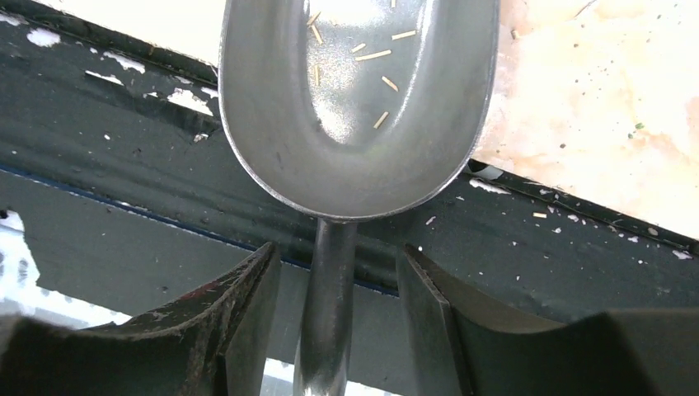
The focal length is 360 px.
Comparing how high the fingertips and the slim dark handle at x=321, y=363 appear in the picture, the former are higher.
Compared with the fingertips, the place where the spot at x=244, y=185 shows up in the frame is higher.
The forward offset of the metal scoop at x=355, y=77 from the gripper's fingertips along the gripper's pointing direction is 0.048 metres.
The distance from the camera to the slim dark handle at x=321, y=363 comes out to 0.123 metres.
